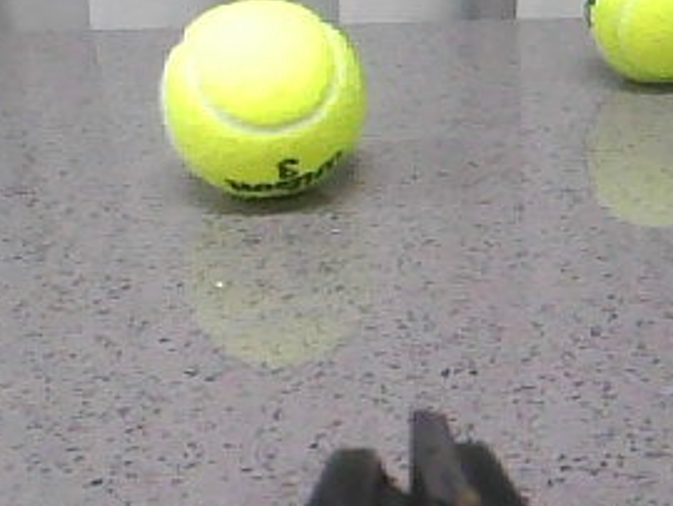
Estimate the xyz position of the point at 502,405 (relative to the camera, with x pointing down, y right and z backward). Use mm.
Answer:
(37, 41, -299)

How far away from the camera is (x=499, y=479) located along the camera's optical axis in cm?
10.9

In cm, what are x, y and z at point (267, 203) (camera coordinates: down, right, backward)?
(-1.8, -2.4, -43.6)

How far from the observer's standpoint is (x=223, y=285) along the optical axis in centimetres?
37.7

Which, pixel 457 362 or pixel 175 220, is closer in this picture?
pixel 457 362

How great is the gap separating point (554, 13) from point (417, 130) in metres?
0.184

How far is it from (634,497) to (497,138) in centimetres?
24.4

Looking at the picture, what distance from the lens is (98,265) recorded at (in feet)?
1.304

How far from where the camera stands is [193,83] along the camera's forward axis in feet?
1.339

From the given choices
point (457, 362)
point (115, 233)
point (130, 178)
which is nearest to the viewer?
point (457, 362)

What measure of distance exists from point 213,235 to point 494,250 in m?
0.096

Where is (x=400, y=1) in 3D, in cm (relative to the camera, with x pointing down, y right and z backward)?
(-13.4, 3.4, -64.8)

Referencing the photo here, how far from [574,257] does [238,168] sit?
0.378 feet

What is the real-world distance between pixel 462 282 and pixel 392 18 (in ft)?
1.041

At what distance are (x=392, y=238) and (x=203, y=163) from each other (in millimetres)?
69

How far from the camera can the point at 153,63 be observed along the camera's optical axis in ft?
2.053

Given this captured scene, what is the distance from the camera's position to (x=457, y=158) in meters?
0.466

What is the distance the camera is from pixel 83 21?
0.676 meters

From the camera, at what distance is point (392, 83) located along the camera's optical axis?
1.848ft

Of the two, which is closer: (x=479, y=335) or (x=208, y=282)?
(x=479, y=335)

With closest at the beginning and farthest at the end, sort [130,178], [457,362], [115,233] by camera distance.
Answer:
[457,362], [115,233], [130,178]

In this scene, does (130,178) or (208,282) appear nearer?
(208,282)

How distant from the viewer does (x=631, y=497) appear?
0.853 ft
